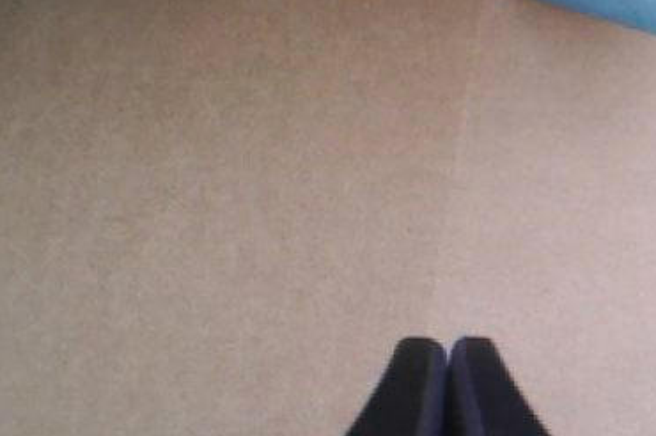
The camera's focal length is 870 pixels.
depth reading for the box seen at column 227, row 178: 10.6 inches.
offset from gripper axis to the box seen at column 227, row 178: Left 2.6 inches, down 1.0 inches.
